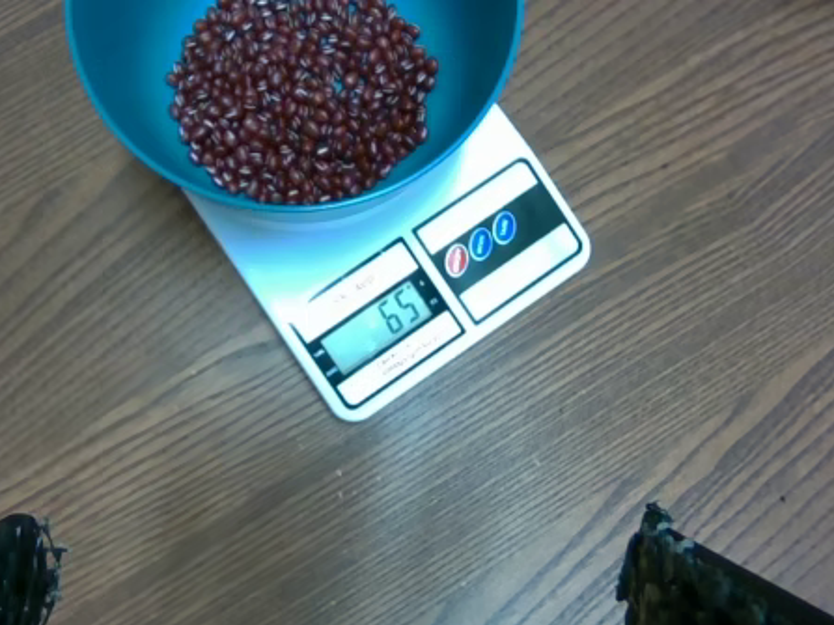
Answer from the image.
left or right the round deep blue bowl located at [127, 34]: left
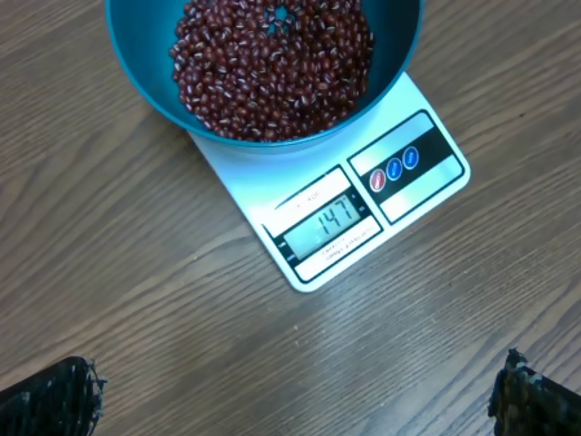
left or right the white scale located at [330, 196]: right
